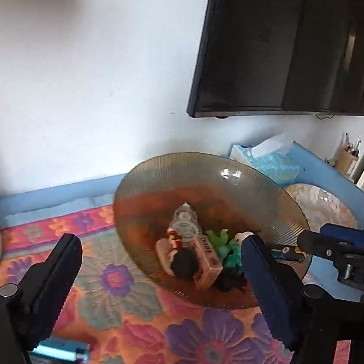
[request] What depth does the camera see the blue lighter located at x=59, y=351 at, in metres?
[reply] ~0.191 m.
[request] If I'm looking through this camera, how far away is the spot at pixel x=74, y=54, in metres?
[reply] ~0.305 m.
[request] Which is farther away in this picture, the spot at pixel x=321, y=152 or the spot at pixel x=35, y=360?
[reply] The spot at pixel x=321, y=152.
